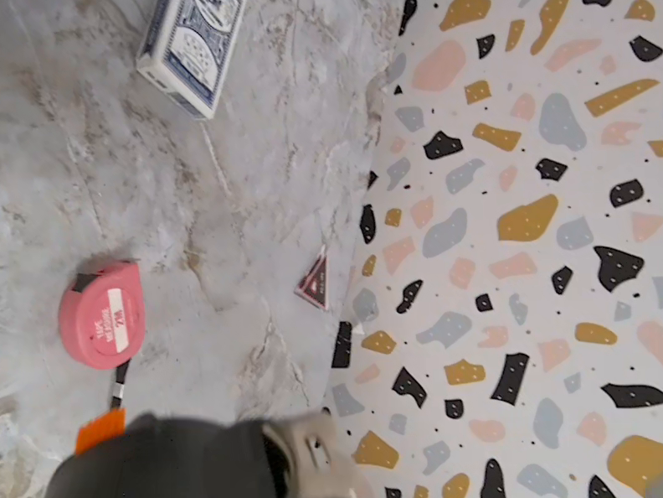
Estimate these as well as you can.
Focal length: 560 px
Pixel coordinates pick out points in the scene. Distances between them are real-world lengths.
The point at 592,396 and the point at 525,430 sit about 6.7 cm from each other.
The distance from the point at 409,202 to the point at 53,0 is 50.1 cm.
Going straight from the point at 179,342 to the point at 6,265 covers 16.1 cm.
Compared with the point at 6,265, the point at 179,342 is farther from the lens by 13.5 cm.
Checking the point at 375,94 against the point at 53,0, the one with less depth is the point at 53,0.
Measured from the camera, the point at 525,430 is 63.0 cm away.
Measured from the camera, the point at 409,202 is 73.5 cm away.
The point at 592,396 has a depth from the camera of 61.7 cm.
